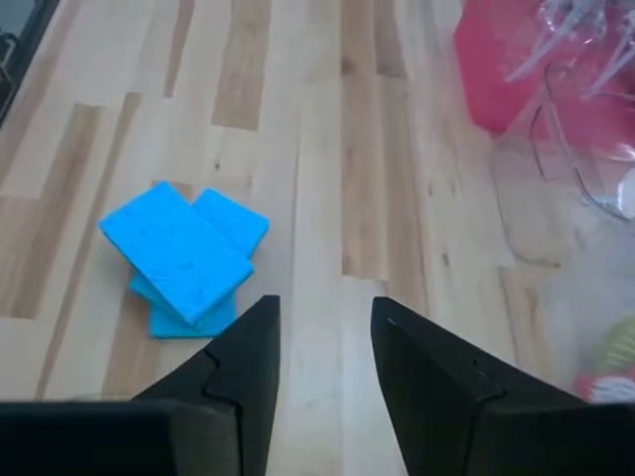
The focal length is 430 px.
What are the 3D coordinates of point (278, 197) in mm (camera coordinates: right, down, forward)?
(-38, -39, 413)

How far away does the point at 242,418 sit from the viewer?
0.059 meters

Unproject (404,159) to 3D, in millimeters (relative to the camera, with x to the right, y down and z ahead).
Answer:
(93, -85, 472)

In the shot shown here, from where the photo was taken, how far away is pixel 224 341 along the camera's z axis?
3.00 inches

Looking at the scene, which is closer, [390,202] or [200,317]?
[200,317]

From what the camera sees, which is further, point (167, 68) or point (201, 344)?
point (167, 68)

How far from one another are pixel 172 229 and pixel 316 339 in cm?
14.7

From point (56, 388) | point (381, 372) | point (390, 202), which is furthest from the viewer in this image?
point (390, 202)

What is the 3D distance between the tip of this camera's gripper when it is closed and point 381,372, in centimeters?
2.1

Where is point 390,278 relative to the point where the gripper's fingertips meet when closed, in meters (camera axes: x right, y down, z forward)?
(0.065, 0.019, 0.291)

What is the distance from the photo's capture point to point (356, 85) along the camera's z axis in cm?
51.0

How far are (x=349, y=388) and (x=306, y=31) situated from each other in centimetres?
42.8

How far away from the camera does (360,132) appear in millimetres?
476

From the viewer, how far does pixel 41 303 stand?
0.317 meters

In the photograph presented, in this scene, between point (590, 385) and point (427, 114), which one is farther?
point (427, 114)

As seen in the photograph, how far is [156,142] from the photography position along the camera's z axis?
1.345 ft

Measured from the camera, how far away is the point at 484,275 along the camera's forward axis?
42.5 cm

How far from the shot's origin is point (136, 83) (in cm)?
43.7

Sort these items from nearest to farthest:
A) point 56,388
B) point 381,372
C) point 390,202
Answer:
1. point 381,372
2. point 56,388
3. point 390,202

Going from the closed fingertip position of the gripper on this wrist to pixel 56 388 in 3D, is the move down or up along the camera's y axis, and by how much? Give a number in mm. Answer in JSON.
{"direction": "down", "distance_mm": 90}

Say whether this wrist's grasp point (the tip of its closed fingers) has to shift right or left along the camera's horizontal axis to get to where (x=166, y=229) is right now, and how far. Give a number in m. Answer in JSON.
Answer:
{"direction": "left", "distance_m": 0.117}

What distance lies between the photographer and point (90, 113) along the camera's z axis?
0.408m

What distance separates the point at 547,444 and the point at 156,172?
0.399 meters

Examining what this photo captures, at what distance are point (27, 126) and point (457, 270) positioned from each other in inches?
17.06

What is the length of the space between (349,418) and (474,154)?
1.070ft

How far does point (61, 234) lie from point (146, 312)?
102mm

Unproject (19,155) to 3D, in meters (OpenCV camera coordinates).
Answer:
(-0.273, -0.076, 0.369)
